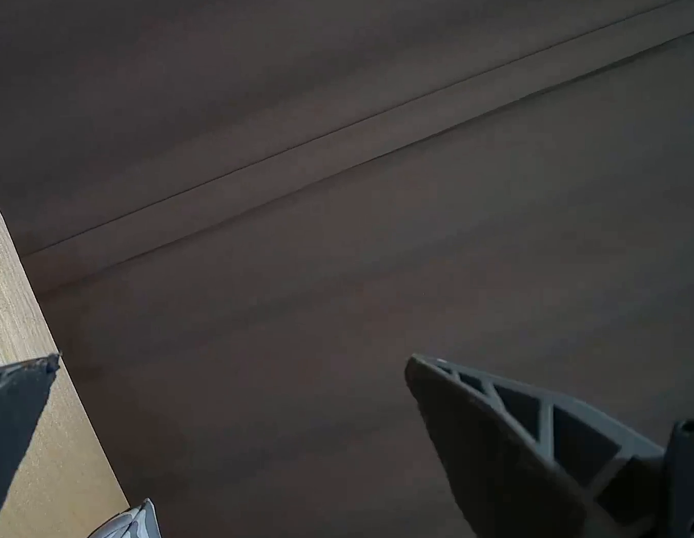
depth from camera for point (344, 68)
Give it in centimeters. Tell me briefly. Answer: The camera is separated from point (344, 68) by 82.1 centimeters.
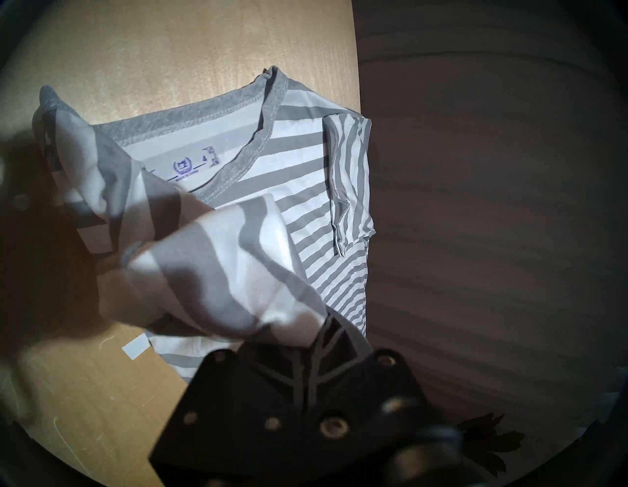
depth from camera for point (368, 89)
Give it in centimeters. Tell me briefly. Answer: The camera is separated from point (368, 89) by 79.9 centimeters.
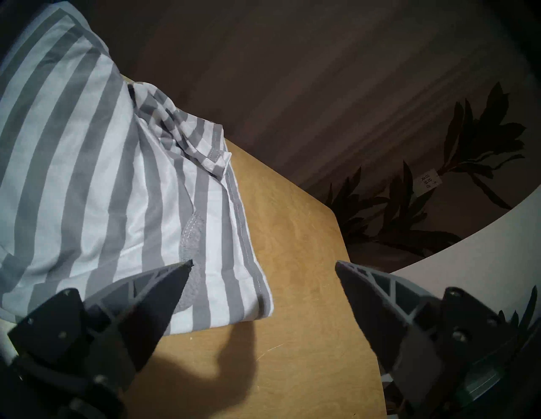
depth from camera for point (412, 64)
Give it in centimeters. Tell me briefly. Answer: The camera is separated from point (412, 64) by 65.8 centimeters.
